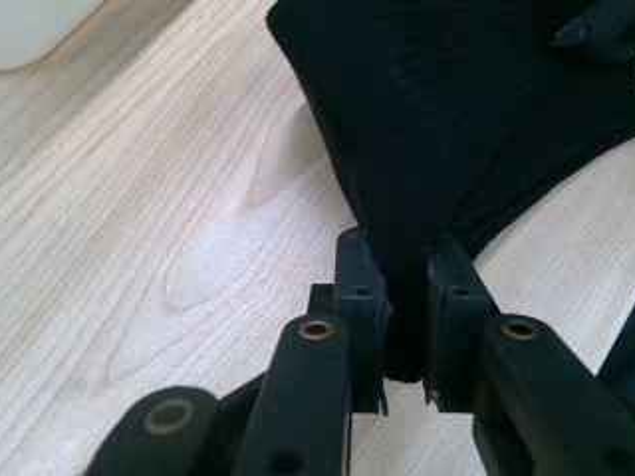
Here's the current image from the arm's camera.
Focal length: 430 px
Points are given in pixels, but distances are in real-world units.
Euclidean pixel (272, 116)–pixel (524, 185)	9.0 centimetres
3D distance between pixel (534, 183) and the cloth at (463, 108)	5.0 centimetres
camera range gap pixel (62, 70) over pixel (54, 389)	2.3 centimetres
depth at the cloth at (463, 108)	10.6 centimetres
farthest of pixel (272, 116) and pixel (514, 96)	pixel (272, 116)
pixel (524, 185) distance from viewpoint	12.7 centimetres
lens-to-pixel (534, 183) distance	13.8 centimetres
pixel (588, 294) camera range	14.4 centimetres
